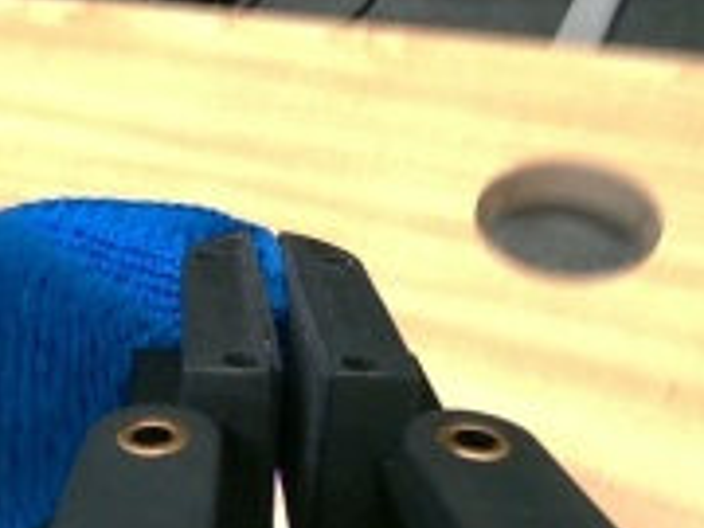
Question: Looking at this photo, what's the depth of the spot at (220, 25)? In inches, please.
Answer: ~13.4 in

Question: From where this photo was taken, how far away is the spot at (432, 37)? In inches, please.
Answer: ~12.8 in

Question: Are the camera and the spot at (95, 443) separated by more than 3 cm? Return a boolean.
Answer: True

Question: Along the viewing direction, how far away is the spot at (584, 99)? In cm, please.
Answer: ~29.3 cm

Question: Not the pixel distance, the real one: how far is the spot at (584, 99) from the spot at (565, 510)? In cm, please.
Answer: ~24.4 cm

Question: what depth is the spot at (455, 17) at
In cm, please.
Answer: ~146.1 cm

